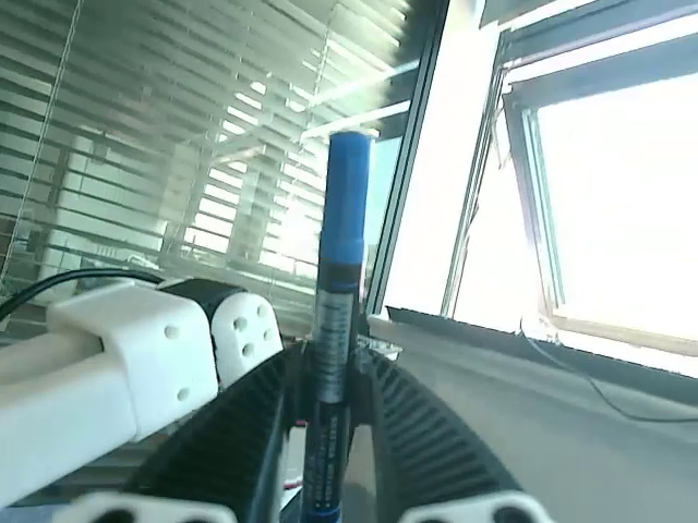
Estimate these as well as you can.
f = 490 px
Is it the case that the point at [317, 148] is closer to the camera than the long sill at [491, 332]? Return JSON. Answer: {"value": false}
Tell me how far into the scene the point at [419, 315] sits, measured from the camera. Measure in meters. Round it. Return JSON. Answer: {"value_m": 0.68}
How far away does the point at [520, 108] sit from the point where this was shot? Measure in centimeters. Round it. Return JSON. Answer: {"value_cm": 96}
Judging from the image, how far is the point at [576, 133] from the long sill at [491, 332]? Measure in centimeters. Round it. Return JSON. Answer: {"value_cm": 54}
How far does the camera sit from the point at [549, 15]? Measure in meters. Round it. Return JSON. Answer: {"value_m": 0.86}
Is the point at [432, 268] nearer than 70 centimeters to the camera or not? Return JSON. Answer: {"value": false}
